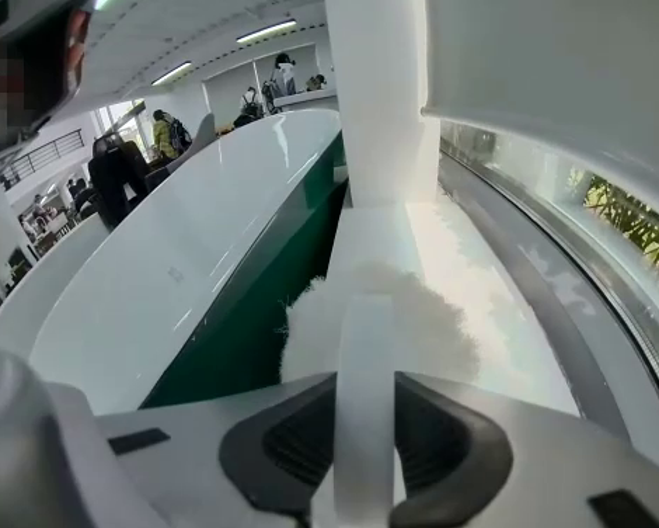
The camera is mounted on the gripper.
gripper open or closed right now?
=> It's closed on a flat white strip held between its black fingers.
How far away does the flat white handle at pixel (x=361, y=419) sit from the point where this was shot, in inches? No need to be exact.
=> 3 inches
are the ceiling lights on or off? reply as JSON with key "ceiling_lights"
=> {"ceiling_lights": "on"}
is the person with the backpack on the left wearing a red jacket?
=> No, the jacket is yellow-green, not red.
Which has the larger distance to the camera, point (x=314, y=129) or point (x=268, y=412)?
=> Point (x=314, y=129)
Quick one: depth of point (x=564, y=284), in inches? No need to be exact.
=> 5 inches
